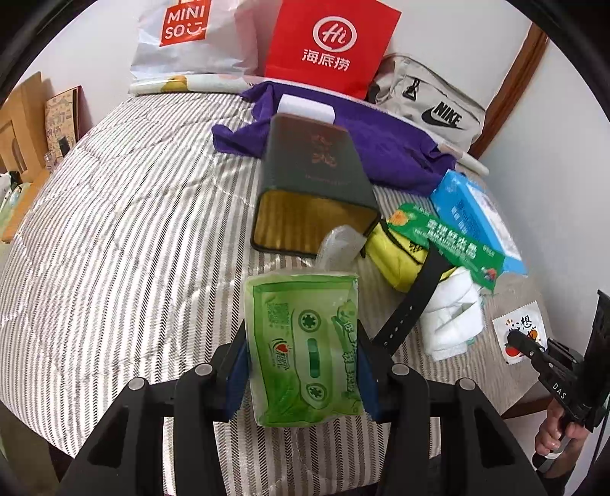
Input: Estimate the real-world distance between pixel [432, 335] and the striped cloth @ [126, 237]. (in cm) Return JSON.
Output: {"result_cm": 25.4}
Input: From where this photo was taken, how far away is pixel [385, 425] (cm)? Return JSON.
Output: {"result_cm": 12.1}
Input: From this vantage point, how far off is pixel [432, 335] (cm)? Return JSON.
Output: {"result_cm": 15.5}
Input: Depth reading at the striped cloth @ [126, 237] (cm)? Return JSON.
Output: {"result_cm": 14.7}
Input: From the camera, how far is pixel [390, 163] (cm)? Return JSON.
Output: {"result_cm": 25.3}
